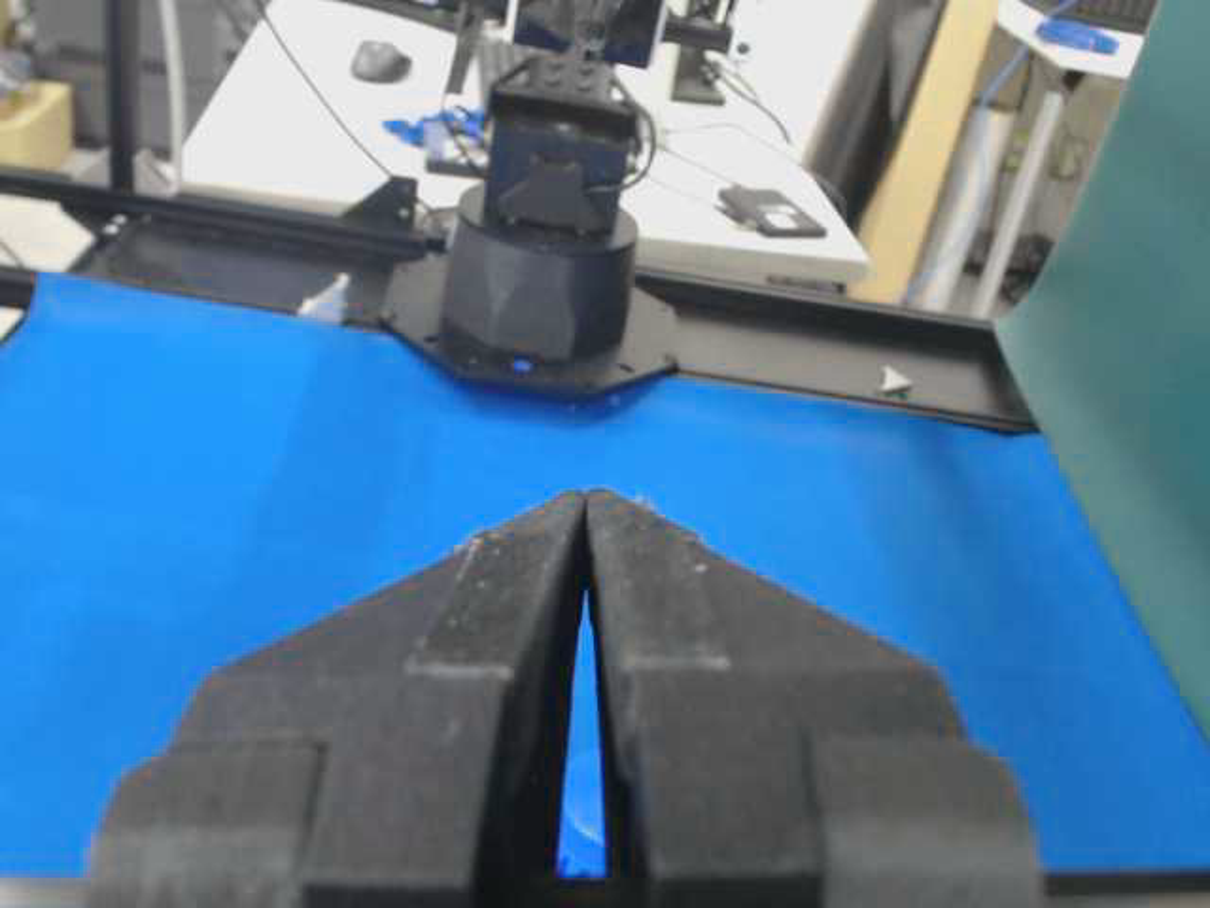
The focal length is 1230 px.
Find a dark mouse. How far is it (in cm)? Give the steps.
Position in the image: (382, 59)
Edges: (351, 58), (411, 67)
Span in pixels = sqrt((411 - 351)^2 + (67 - 58)^2) = 61 px
Real span ≈ 7.0 cm
Depth = focal length * real span / span in pixels = 1230 * 7.0 / 61 = 141.1 cm
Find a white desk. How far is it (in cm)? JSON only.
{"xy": [339, 114], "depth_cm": 127.0}
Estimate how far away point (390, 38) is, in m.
1.57
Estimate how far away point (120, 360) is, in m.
0.74
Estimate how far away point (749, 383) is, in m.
0.84
